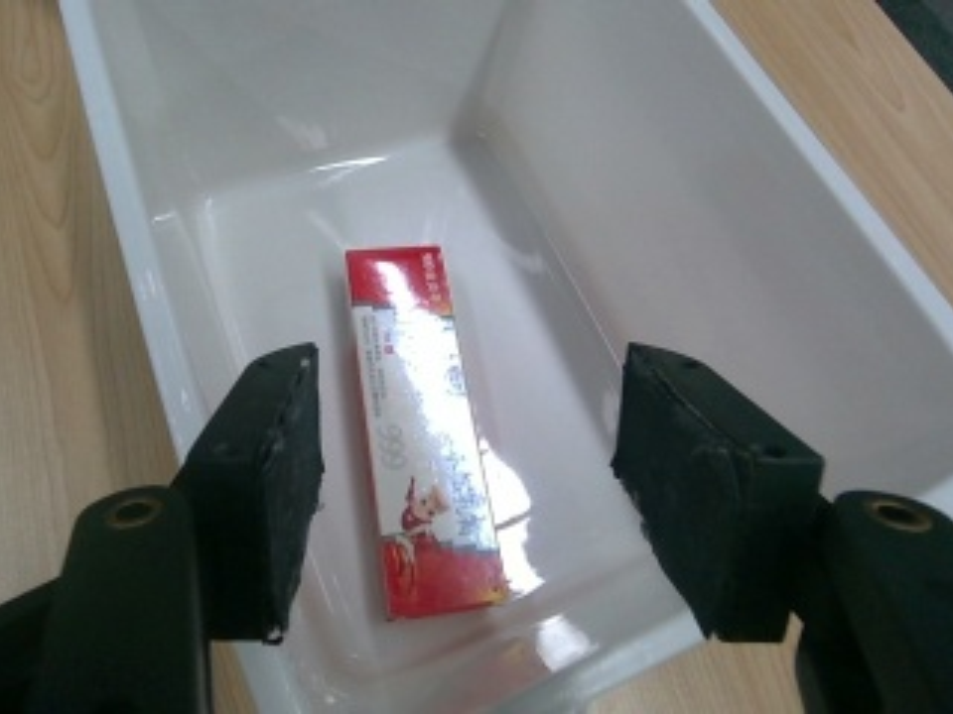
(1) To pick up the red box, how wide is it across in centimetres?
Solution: 3.9
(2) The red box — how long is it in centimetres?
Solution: 14.2
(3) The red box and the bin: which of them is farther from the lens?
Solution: red box
